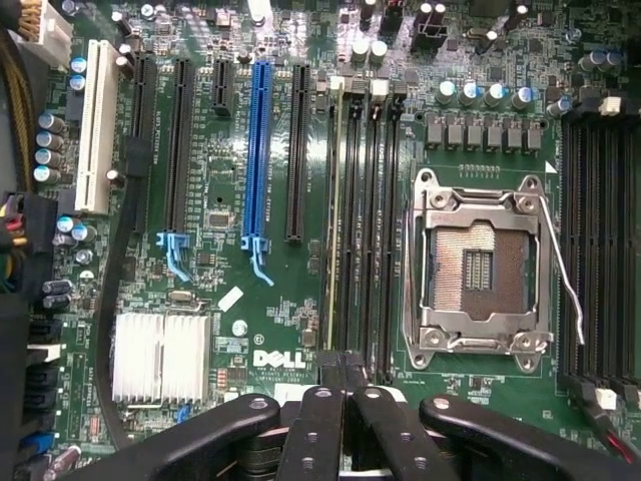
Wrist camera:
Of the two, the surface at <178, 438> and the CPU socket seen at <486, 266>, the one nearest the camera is the surface at <178, 438>.
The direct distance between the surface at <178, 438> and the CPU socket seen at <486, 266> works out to 17 centimetres.
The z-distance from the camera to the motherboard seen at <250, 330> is 20 centimetres.
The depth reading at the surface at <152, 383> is 19 centimetres.
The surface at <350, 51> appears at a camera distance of 21 centimetres.
